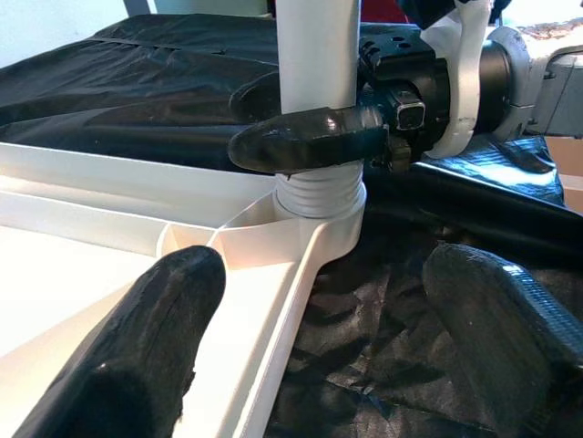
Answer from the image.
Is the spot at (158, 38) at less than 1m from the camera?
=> Yes.
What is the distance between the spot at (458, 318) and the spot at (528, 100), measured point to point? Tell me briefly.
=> Straight line: 0.125m.
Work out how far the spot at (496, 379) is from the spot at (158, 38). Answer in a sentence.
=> That's roughly 0.580m.
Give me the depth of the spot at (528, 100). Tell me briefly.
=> 0.161m from the camera.
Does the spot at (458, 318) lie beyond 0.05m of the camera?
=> Yes.
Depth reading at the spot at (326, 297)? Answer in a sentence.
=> I'd say 0.179m.
